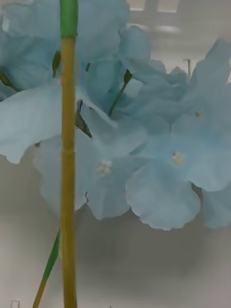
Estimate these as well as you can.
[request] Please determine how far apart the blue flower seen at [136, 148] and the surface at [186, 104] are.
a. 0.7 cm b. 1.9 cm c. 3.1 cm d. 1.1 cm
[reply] c
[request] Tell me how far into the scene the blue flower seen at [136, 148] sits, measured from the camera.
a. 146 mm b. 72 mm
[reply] a
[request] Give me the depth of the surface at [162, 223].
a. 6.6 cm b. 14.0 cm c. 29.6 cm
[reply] b
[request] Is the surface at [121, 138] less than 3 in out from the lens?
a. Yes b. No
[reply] b
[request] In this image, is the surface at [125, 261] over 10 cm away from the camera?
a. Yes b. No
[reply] a
